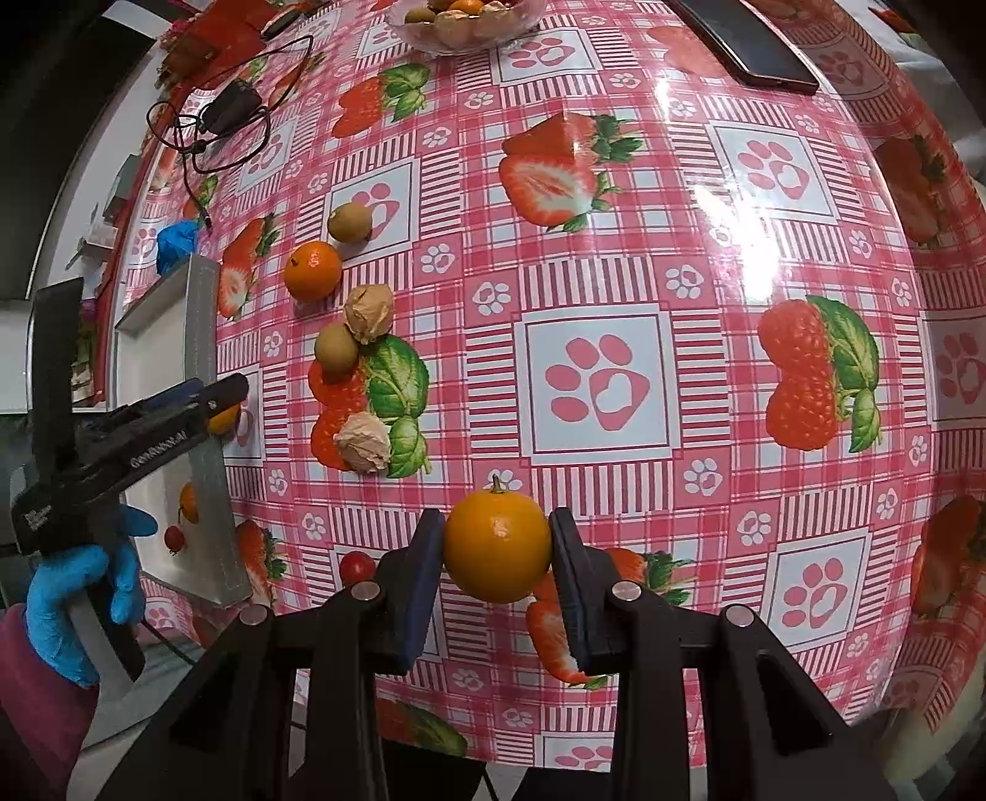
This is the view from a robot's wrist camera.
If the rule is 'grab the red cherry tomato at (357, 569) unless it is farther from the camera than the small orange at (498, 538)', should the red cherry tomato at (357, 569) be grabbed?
no
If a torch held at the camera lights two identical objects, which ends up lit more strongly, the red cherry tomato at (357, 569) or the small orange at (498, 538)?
the small orange
